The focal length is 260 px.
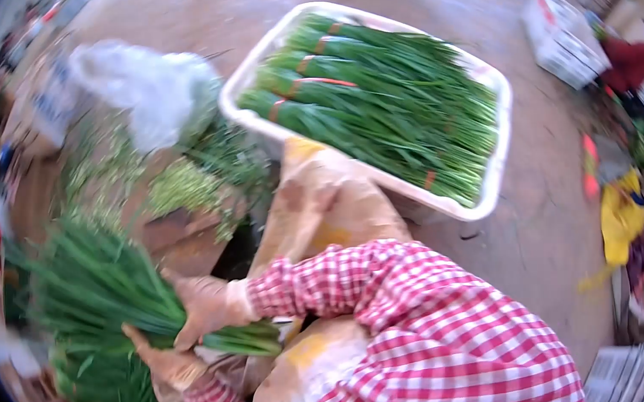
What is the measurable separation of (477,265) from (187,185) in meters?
0.966

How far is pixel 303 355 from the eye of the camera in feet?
0.829

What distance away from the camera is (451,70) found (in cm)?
56.7

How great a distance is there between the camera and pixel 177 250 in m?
0.681

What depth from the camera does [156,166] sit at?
73.7 centimetres

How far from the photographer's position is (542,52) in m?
0.952

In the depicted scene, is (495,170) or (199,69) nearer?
(495,170)

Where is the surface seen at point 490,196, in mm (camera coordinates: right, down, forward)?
(361, -7, 481)

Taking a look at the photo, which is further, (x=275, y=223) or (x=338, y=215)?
(x=275, y=223)

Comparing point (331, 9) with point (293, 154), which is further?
point (331, 9)

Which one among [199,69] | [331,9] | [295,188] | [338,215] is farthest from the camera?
[199,69]

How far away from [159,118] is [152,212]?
0.978 feet

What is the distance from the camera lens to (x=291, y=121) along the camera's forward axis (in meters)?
0.571

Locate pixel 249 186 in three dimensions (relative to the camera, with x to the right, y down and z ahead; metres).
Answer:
(-0.247, -0.047, 0.869)

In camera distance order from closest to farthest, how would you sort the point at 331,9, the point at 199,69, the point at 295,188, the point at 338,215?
the point at 338,215 < the point at 295,188 < the point at 331,9 < the point at 199,69

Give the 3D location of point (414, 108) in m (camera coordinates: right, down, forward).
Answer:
(0.207, -0.210, 0.542)

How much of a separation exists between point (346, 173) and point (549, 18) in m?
1.582

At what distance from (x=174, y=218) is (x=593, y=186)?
1.744 metres

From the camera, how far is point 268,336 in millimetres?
318

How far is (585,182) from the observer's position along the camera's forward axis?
0.759 metres

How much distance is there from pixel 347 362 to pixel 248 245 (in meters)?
0.662

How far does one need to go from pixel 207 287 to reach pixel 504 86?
815mm

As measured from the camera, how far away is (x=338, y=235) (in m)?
0.441
